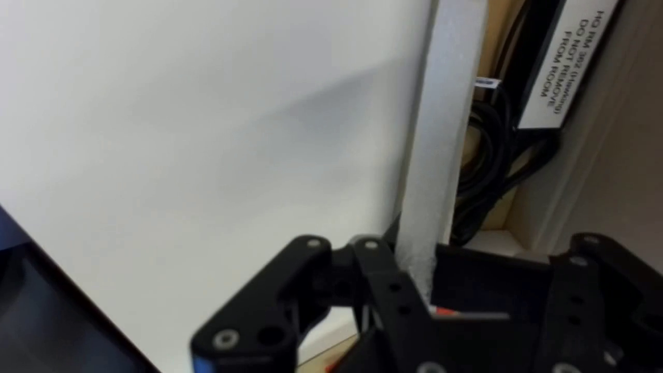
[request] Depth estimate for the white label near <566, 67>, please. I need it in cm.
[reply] Around 26.7 centimetres.
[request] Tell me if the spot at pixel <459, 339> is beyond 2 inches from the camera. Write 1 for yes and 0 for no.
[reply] 1
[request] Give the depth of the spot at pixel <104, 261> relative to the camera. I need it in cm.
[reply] Around 31.8 centimetres.
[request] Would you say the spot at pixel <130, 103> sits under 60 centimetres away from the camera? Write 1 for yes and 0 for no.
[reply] 1
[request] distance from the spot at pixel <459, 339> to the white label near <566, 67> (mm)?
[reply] Around 253 millimetres.
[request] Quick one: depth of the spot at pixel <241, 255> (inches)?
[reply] Around 13.4 inches.
